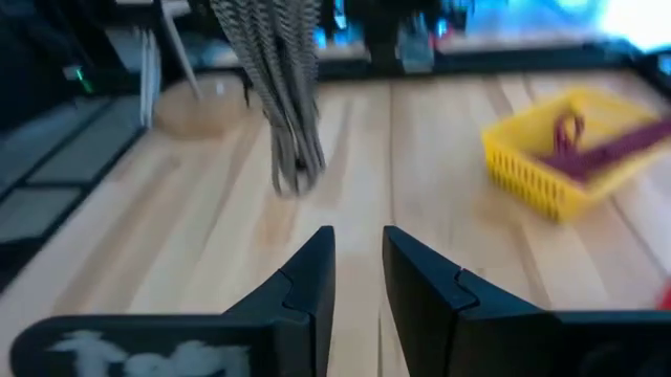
Operator: the depth at the point at x=165, y=293 (m)?
Robot: roughly 0.304 m
Operator: Taking depth into account, what's the distance between the point at x=496, y=226 and the point at x=145, y=44 (m)?
Robot: roughly 0.572 m
Operator: Who is nearer to the camera, the point at x=396, y=271 or the point at x=496, y=226?
Robot: the point at x=396, y=271
Operator: How much more distant from the viewpoint is the point at x=145, y=44 than the point at x=476, y=220 (m)?
Robot: roughly 0.216 m
Operator: the point at x=388, y=355 vs the point at x=79, y=298, which is further away
Robot: the point at x=79, y=298
